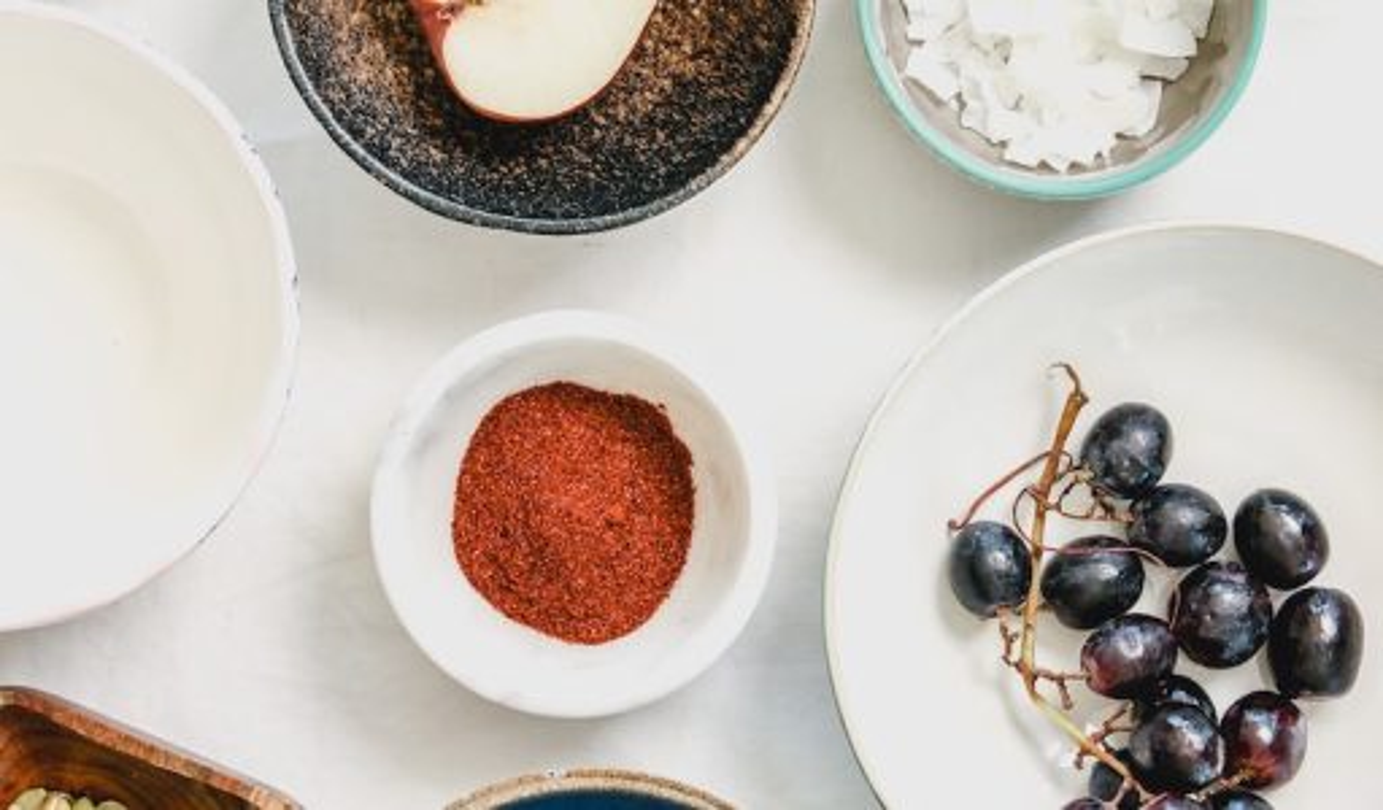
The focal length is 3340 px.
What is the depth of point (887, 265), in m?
0.80
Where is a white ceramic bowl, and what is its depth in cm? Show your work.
Pixel: (514, 643)
Endpoints: (417, 390), (719, 654)
Apparent size = sqrt((719 - 417)^2 + (654 - 390)^2) = 401 px
Real size: about 9.3 cm
Distance from the camera = focal length * real size / apparent size = 3340 * 9.3 / 401 = 77.5 cm
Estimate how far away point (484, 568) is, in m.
0.79
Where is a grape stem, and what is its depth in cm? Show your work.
Pixel: (1033, 595)
Endpoints: (1060, 363), (1081, 751)
Apparent size = sqrt((1081 - 1060)^2 + (751 - 363)^2) = 389 px
Real size: about 8.9 cm
Distance from the camera = focal length * real size / apparent size = 3340 * 8.9 / 389 = 76.4 cm
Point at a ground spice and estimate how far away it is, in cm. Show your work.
Pixel: (573, 511)
Endpoints: (565, 384), (584, 643)
Apparent size = sqrt((584 - 565)^2 + (643 - 384)^2) = 260 px
Real size: about 6.1 cm
Distance from the camera = focal length * real size / apparent size = 3340 * 6.1 / 260 = 78.4 cm
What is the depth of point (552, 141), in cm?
79.1
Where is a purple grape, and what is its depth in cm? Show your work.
Pixel: (1316, 643)
Endpoints: (1303, 695), (1330, 589)
Apparent size = sqrt((1330 - 1303)^2 + (695 - 589)^2) = 109 px
Real size: about 2.5 cm
Distance from the camera = focal length * real size / apparent size = 3340 * 2.5 / 109 = 76.6 cm
